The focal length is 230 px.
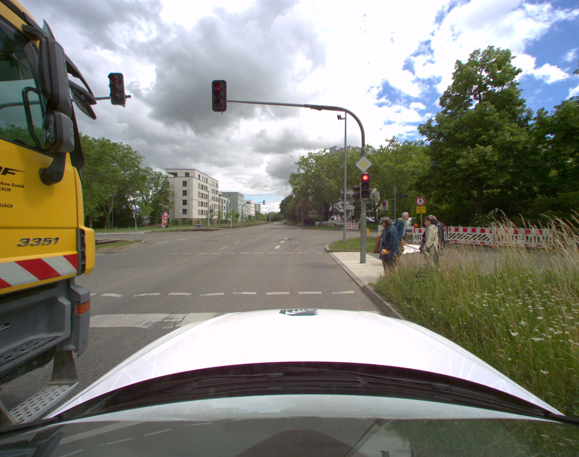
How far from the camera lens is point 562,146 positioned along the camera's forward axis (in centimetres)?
1057

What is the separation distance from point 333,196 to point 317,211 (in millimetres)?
11914

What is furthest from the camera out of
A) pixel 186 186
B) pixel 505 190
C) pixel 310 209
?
pixel 186 186

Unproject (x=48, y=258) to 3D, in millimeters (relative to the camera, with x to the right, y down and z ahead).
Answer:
(-1649, 204, 1633)

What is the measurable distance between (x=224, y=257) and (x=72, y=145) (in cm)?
870

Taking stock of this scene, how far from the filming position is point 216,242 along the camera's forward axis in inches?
676

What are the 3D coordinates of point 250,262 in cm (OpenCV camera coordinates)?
(-148, 125, 878)

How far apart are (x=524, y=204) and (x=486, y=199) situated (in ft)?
6.43

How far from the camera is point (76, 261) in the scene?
73.7 inches

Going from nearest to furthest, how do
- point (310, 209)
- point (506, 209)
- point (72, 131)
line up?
1. point (72, 131)
2. point (506, 209)
3. point (310, 209)

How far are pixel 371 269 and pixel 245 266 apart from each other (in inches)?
163

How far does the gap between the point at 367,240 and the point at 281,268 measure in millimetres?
9603

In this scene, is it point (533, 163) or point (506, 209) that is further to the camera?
point (506, 209)

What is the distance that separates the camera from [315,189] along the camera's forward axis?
149 ft

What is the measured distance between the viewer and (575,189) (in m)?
10.9

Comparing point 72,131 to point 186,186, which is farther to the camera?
point 186,186

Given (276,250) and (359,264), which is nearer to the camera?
(359,264)

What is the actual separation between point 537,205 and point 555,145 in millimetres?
2926

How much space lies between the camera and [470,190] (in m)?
15.3

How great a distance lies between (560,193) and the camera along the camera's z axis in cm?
1176

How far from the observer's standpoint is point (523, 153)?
40.3 ft

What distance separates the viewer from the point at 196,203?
7530 cm

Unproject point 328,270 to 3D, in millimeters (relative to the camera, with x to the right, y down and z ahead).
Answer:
(1206, 1278, 7220)
